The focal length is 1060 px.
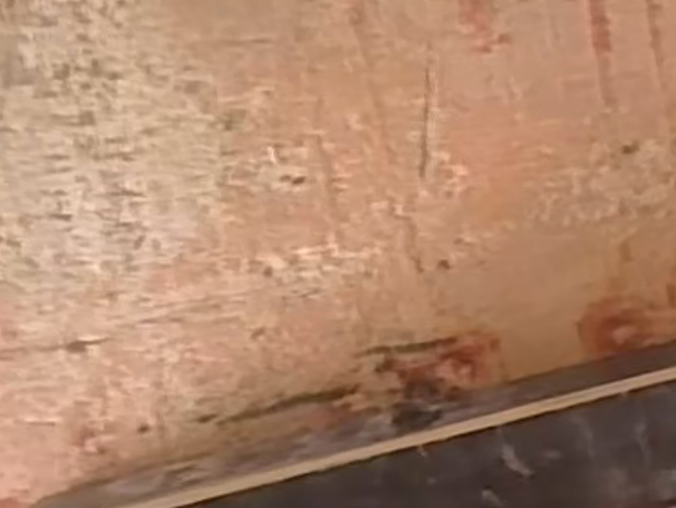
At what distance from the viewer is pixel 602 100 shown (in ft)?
1.49

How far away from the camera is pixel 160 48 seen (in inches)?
19.25

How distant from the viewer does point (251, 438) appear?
0.49 m

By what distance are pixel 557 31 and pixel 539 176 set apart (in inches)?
2.53

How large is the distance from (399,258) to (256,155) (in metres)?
0.08

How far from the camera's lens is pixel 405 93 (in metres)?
0.47

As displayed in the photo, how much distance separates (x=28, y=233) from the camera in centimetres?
50.1

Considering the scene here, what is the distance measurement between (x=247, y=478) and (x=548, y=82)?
0.21 meters

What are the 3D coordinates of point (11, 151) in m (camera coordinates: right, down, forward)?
(-0.143, -0.047, 0.504)

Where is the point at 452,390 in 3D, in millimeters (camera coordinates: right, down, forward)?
(52, 60, 465)

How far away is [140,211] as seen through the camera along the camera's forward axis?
493mm

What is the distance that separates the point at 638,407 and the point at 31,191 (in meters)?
0.29

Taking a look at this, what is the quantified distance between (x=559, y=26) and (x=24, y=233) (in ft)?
0.84

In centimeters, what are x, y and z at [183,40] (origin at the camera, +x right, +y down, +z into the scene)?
(-6.6, -9.5, 48.6)

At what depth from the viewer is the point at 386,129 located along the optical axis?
1.538 feet

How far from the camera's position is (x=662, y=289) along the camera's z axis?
0.45 m

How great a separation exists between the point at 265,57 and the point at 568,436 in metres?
0.21

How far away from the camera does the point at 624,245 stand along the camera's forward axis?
0.45 meters
